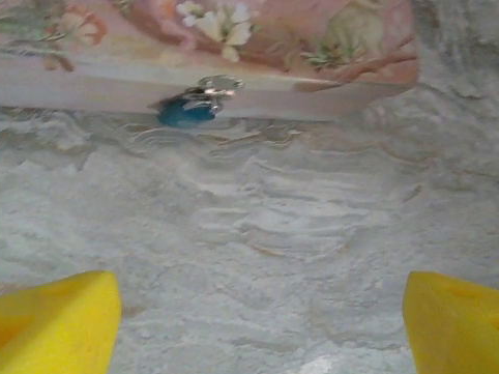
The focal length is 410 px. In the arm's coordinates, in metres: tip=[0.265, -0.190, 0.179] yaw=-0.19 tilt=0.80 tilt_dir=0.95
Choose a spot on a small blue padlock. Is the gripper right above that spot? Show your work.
Small blue padlock: pixel (196, 107)
Going straight down, the gripper lands at: (152, 269)
Offset right in the picture: about 0.011 m
Offset up in the picture: about 0.088 m
Picture right, in the arm's axes = (cos(yaw), sin(yaw)) = (cos(-0.19), sin(-0.19)) = (0.982, -0.189)
Picture up, in the arm's axes = (-sin(yaw), cos(yaw)) = (0.189, 0.982)
Move = offset right * picture right + offset up * picture up = 0.011 * (0.982, -0.189) + 0.088 * (0.189, 0.982) = (0.027, 0.084) m
Target = tip + move = (0.265, -0.190) + (0.027, 0.084) = (0.292, -0.106) m
Length of the move = sqrt(0.027^2 + 0.084^2) = 0.088 m
Lined up (within 0.02 m)? 0.088 >= 0.02, so no
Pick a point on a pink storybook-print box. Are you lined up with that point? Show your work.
Pink storybook-print box: pixel (101, 1)
Going straight down, the gripper lands at: (152, 269)
Offset right in the picture: about -0.042 m
Offset up in the picture: about 0.114 m
Picture right, in the arm's axes = (cos(yaw), sin(yaw)) = (cos(-0.19), sin(-0.19)) = (0.982, -0.189)
Picture up, in the arm's axes = (-sin(yaw), cos(yaw)) = (0.189, 0.982)
Move = offset right * picture right + offset up * picture up = -0.042 * (0.982, -0.189) + 0.114 * (0.189, 0.982) = (-0.020, 0.120) m
Target = tip + move = (0.265, -0.190) + (-0.020, 0.120) = (0.245, -0.070) m
Length of the move = sqrt((-0.020)^2 + 0.120^2) = 0.122 m
Lined up (within 0.02 m)? 0.122 >= 0.02, so no
